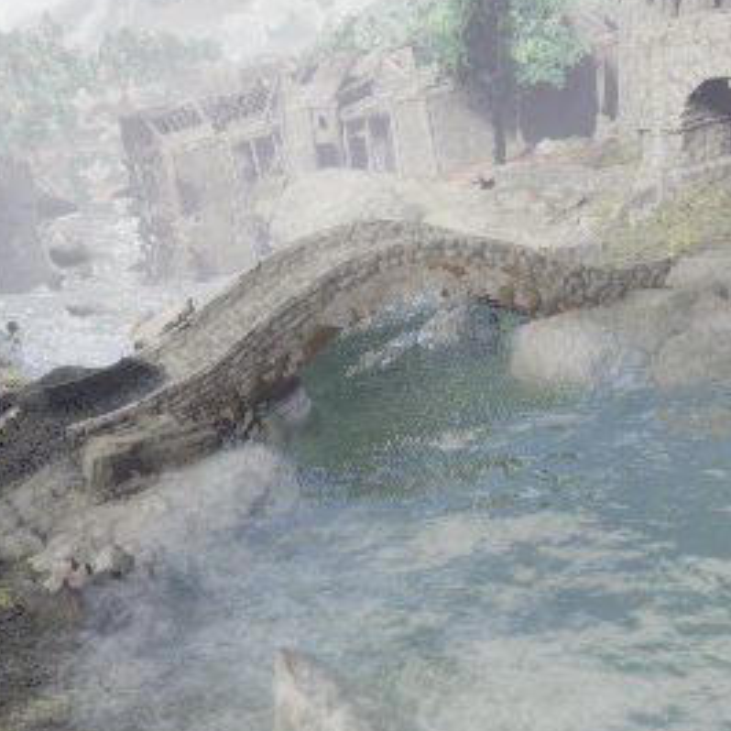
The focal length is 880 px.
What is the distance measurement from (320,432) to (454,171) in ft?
115

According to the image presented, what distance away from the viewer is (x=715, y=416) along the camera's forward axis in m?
22.6

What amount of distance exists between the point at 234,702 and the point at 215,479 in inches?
297

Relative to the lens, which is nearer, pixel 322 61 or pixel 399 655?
pixel 399 655

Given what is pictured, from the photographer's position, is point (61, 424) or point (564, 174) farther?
point (564, 174)

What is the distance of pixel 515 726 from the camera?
1370 cm

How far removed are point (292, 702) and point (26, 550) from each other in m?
7.76

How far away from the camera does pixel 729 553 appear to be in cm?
1773

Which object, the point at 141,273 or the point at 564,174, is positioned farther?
the point at 141,273

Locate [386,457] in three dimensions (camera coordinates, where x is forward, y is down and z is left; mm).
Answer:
(23836, 2493, -424)

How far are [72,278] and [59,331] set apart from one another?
636 inches

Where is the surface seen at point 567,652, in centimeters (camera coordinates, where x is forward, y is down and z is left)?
(1573, 501, -342)

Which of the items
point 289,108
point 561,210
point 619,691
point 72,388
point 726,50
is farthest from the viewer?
point 289,108

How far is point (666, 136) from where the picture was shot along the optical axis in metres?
34.8

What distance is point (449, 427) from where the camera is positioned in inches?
987

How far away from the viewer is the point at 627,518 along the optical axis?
64.0 ft

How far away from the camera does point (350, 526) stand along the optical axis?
2050cm

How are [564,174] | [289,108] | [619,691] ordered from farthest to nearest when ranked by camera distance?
[289,108], [564,174], [619,691]

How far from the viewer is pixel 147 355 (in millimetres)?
26321

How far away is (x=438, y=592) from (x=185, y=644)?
521 cm

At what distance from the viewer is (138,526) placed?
62.8 feet

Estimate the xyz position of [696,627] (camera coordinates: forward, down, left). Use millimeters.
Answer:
(15948, 4574, -5639)

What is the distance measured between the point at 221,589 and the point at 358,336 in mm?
17482
